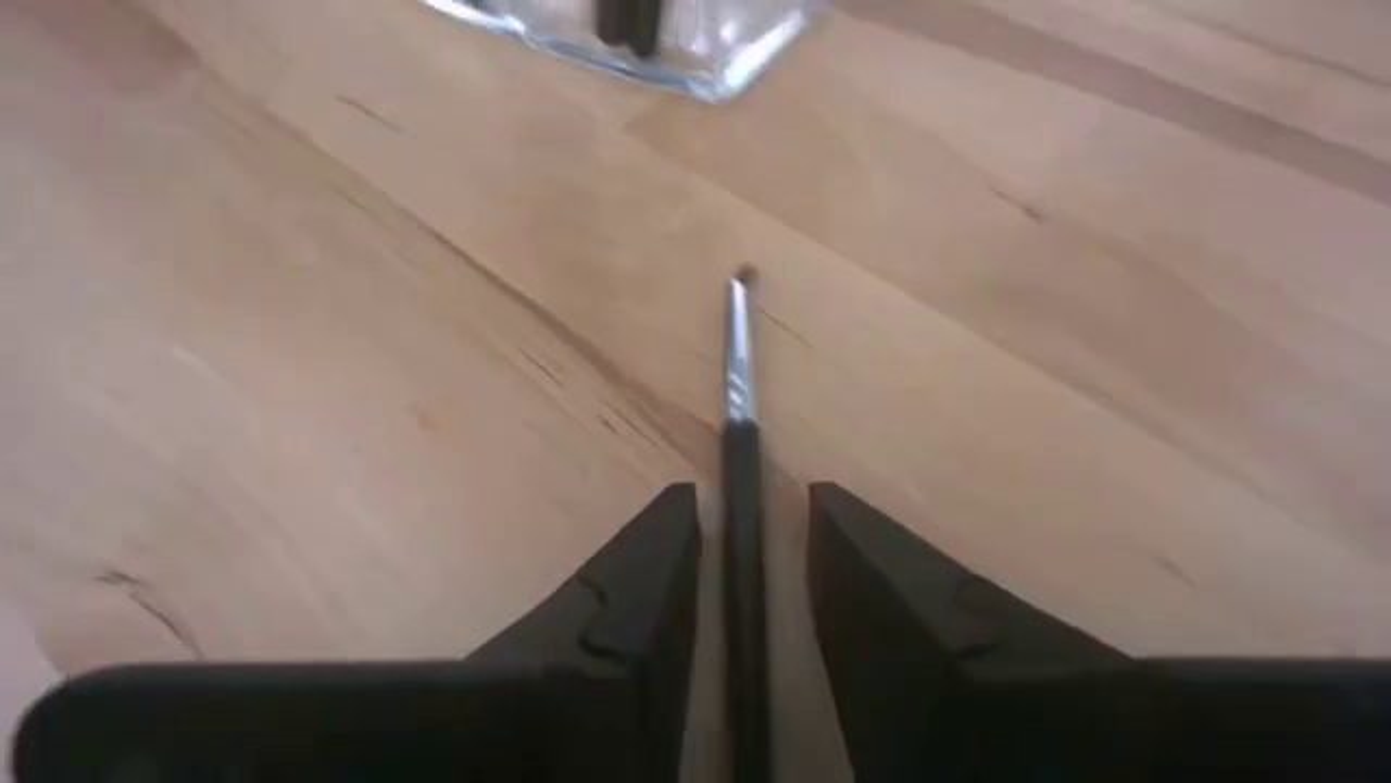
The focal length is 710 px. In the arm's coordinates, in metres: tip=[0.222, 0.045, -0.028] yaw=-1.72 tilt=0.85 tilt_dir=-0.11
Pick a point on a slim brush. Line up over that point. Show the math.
Slim brush: at (737, 392)
Going straight down, the gripper lands at: (757, 516)
Gap right in the picture ~ -0.003 m
Gap up in the picture ~ 0.019 m
Picture right, in the arm's axes = (cos(yaw), sin(yaw)) = (cos(-1.72), sin(-1.72)) = (-0.149, -0.989)
Picture up, in the arm's axes = (-sin(yaw), cos(yaw)) = (0.989, -0.149)
Move = gap right * picture right + gap up * picture up = -0.003 * (-0.149, -0.989) + 0.019 * (0.989, -0.149) = (0.019, 0.000) m
Target = tip + move = (0.222, 0.045) + (0.019, 0.000) = (0.241, 0.045) m
Length of the move = sqrt(0.019**2 + 0.000**2) = 0.019 m
Lined up before the move (within 0.02 m)? 0.019 < 0.02, so yes
